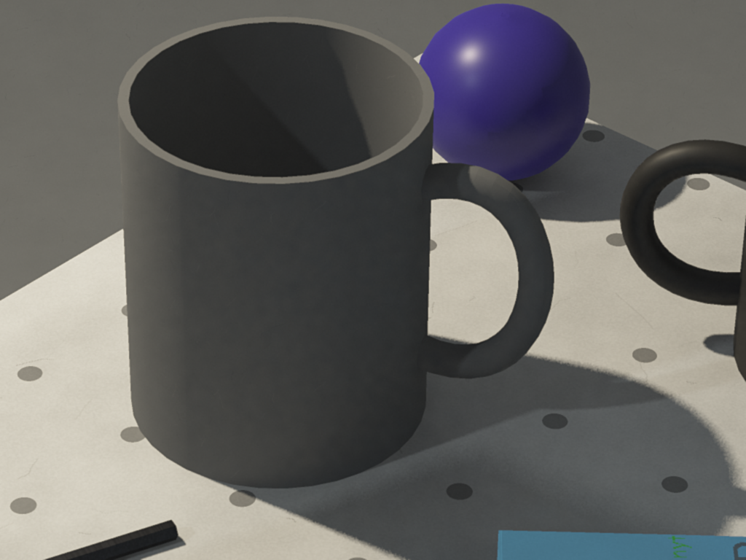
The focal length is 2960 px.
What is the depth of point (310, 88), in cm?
85.0
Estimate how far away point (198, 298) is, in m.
0.799
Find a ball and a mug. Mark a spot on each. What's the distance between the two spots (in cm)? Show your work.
Ball: at (506, 90), depth ≈ 92.1 cm
Mug: at (294, 267), depth ≈ 78.7 cm
Gap in the image plane ≈ 8.4 cm
Depth gap = 92.1 - 78.7 = 13.4 cm
Total distance = sqrt(gap in the image plane^2 + depth gap^2) = sqrt(8.4^2 + 13.4^2) = 15.8 cm
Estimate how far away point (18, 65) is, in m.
2.794
